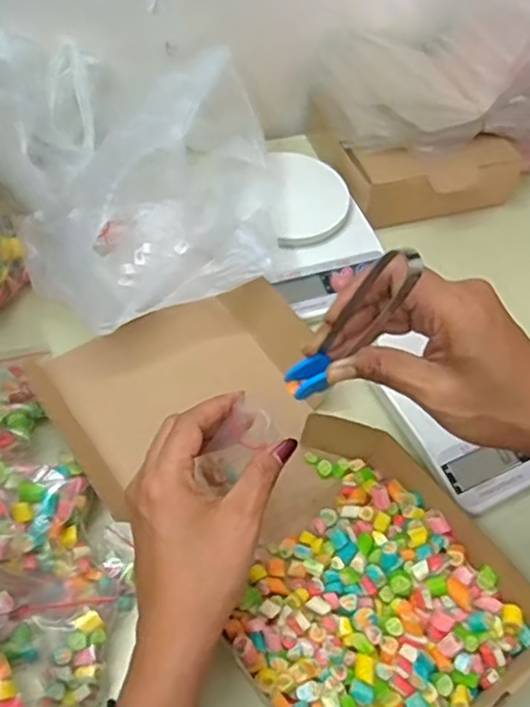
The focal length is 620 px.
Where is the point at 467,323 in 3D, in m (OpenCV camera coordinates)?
(0.095, -0.014, 0.297)

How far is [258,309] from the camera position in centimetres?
50.4

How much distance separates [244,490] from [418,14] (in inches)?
20.16

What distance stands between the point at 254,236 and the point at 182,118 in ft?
0.323

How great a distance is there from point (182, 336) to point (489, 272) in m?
0.312

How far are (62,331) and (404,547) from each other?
32.2 cm

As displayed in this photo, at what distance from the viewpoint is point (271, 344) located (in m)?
0.508

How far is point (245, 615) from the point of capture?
0.387 metres

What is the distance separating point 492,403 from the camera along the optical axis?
305 mm

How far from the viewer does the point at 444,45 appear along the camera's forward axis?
0.615m

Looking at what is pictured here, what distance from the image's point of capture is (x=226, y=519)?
325mm

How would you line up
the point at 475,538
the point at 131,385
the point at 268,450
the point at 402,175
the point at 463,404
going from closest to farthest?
the point at 463,404
the point at 268,450
the point at 475,538
the point at 131,385
the point at 402,175

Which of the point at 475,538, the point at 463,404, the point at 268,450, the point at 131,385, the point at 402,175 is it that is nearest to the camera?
the point at 463,404

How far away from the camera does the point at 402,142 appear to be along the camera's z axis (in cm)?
57.3

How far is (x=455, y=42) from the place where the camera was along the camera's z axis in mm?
609

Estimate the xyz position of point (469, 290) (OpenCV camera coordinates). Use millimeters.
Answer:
(97, -29, 302)

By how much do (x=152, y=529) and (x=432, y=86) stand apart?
0.451 meters

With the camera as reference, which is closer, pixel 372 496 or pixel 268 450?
pixel 268 450

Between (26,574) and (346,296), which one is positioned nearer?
(346,296)

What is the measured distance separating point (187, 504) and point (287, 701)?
13.5 cm

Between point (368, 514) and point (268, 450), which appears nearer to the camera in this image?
point (268, 450)

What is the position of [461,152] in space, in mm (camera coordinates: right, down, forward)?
(183, -186, 594)

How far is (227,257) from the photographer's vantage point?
47.8cm
